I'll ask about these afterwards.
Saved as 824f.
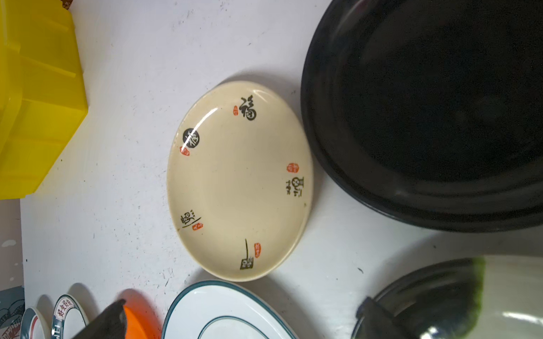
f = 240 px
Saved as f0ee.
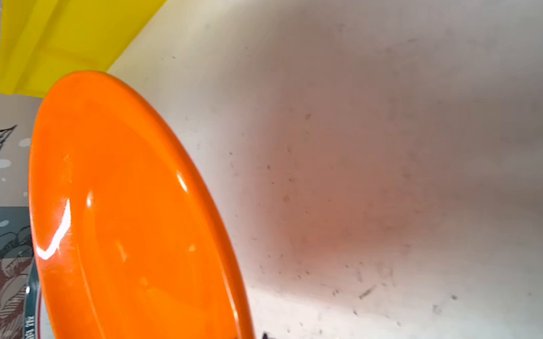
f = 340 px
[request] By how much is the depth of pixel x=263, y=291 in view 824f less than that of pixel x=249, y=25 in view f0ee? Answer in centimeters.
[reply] 5.6
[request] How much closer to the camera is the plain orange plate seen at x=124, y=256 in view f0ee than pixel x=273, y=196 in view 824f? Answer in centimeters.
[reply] 3.5
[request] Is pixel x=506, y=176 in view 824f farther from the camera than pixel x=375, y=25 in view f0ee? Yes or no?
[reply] No
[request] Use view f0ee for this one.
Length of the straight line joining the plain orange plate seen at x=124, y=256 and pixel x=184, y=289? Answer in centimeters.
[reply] 4.1
